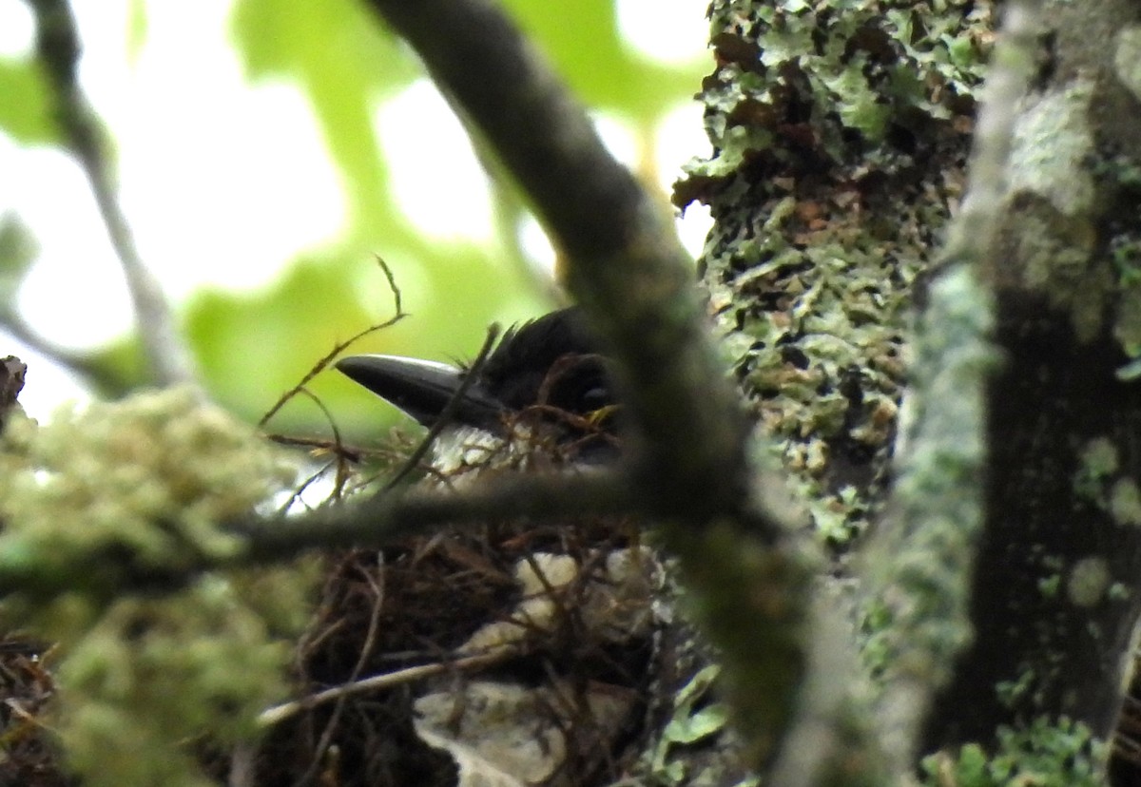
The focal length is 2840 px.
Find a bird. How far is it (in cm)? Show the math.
Location: (507, 393)
Edges: (336, 366), (614, 395)
Size in pixels = √((614 − 336)² + (395 − 366)²) = 280 px
Physical size ≈ 4.5 cm
Depth = focal length × physical size ÷ size in pixels = 2840 × 4.5 ÷ 280 = 45.6 cm
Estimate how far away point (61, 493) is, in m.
0.23
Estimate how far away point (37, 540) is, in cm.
22.7
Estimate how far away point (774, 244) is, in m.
0.39
